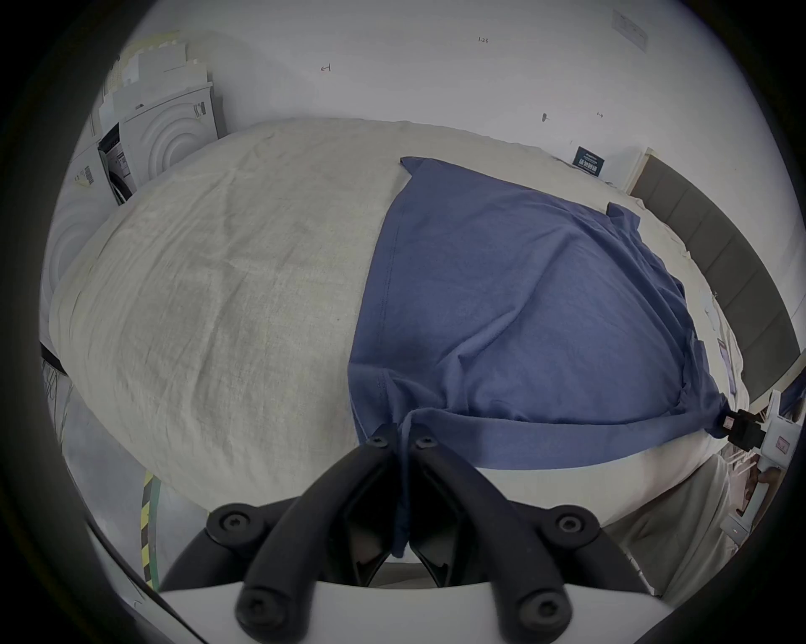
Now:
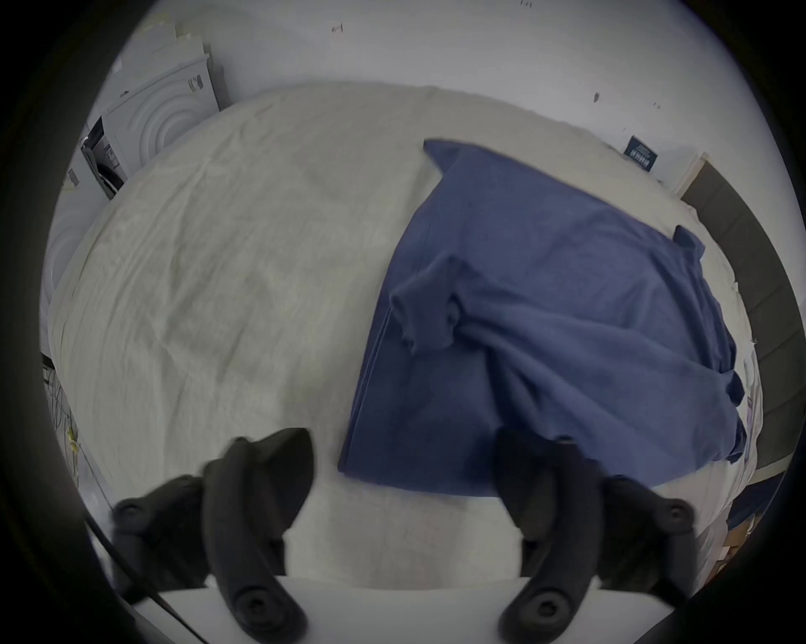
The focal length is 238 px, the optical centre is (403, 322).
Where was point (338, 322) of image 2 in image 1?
[358, 238]
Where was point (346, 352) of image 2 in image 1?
[364, 249]
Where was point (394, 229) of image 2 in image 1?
[386, 202]
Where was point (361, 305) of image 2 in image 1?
[370, 232]
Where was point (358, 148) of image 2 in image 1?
[356, 163]
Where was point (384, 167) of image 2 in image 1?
[375, 173]
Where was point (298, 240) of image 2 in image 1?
[327, 207]
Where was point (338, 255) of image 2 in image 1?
[354, 213]
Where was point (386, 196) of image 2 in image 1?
[379, 188]
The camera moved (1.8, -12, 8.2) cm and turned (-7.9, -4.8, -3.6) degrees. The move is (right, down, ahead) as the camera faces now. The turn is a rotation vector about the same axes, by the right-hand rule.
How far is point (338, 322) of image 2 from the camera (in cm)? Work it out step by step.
In image 1: (358, 238)
Lens distortion: small
Without the rotation = (358, 238) rotated by (7.9, 4.8, 3.6) degrees = (383, 198)
Shift in y = 198 - 322 = -124 px
Pixels from centre = 198 - 322 = -124 px
Depth = (focal length * move down - pixels from centre * move ahead) / shift = (238 * (-12) - (-124) * 8.2) / (-124) = (-2856 - (-1016.8)) / (-124) = -1839.2 / (-124) = 14.8 cm
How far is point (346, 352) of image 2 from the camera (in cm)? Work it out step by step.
In image 1: (364, 249)
Lens distortion: small
Without the rotation = (364, 249) rotated by (7.9, 4.8, 3.6) degrees = (389, 210)
Shift in y = 210 - 352 = -142 px
Pixels from centre = 210 - 322 = -112 px
Depth = (focal length * move down - pixels from centre * move ahead) / shift = (238 * (-12) - (-112) * 8.2) / (-142) = (-2856 - (-918.4)) / (-142) = -1937.6 / (-142) = 13.6 cm
